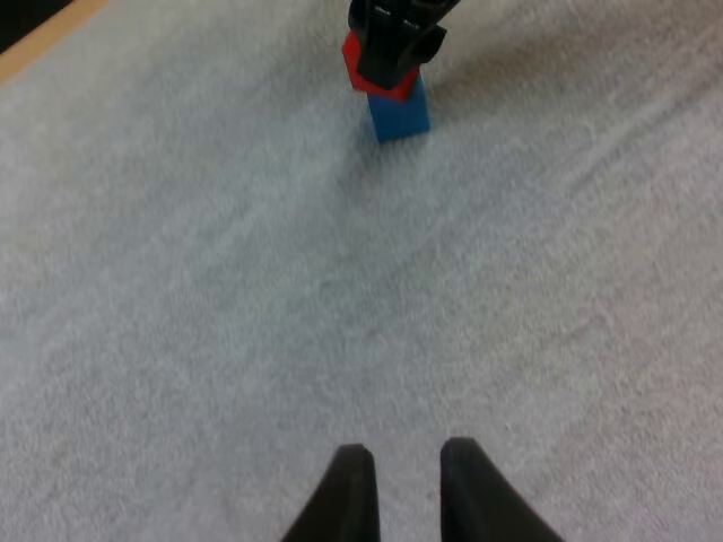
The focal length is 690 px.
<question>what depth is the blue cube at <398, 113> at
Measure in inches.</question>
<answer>19</answer>
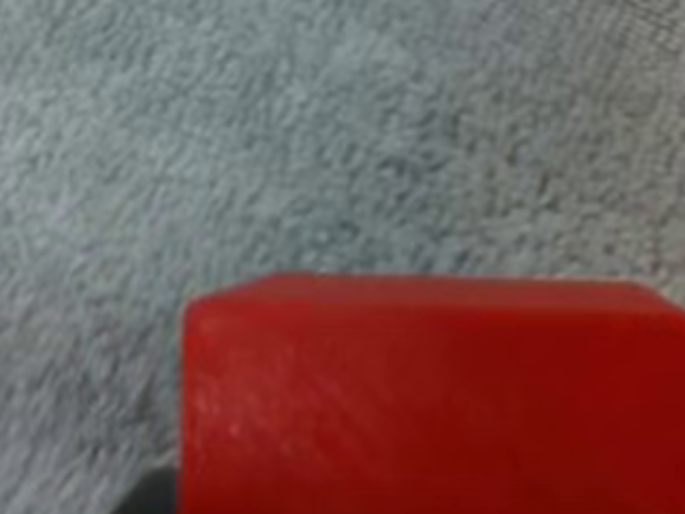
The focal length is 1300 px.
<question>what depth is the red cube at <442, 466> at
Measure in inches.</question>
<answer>4</answer>
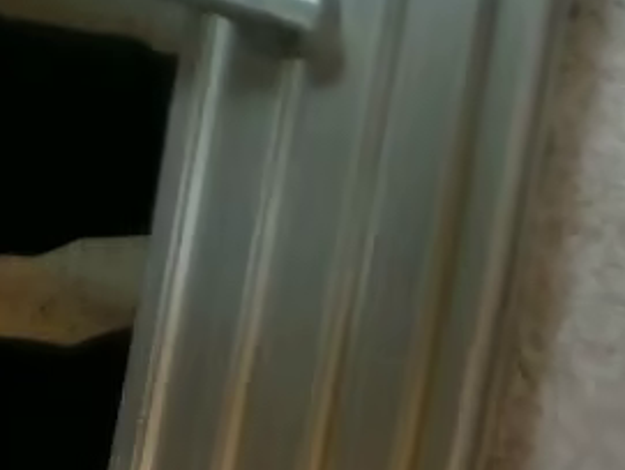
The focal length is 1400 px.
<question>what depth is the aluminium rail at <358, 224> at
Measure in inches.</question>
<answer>11</answer>
